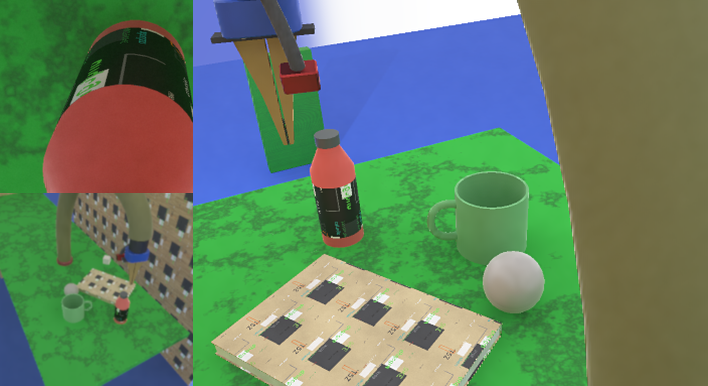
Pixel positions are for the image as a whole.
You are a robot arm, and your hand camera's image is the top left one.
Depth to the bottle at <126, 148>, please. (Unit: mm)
It's 137 millimeters away.
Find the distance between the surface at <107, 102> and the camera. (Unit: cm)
Around 15.0 centimeters.
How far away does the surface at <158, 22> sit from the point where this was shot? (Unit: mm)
That's 242 millimeters.
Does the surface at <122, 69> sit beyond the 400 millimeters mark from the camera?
no
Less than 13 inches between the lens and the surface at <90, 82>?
yes
